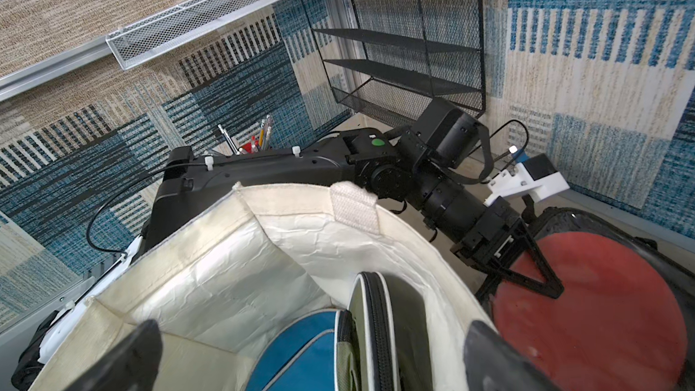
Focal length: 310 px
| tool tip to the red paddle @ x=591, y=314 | 41.1 cm |
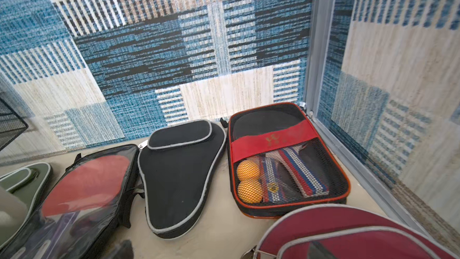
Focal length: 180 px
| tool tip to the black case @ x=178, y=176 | 23.8 cm |
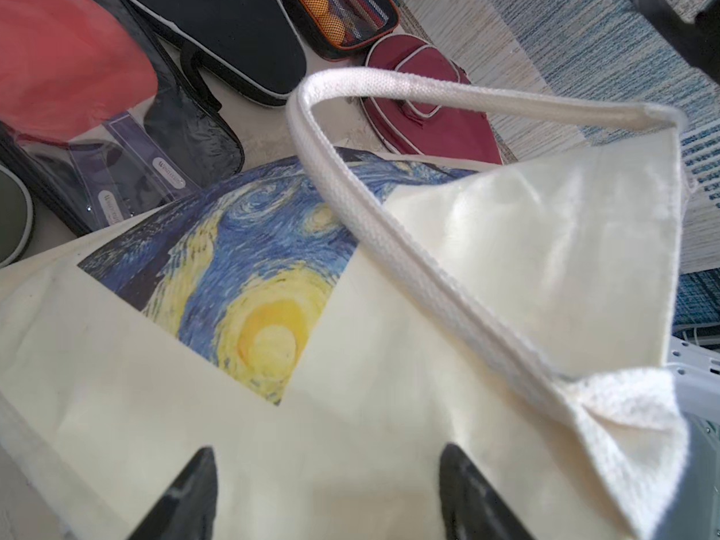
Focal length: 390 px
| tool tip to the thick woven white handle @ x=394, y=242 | 6.8 cm |
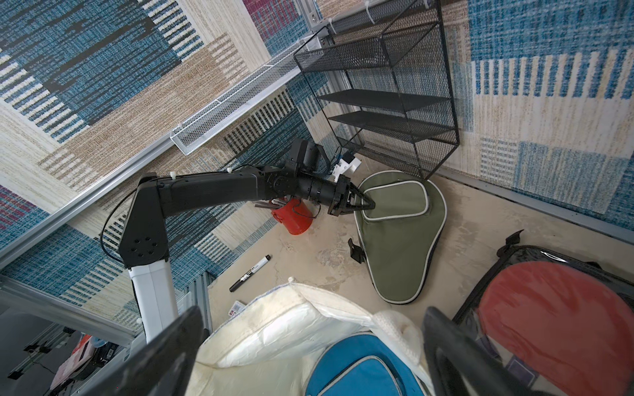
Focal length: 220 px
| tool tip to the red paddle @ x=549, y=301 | 41.4 cm |
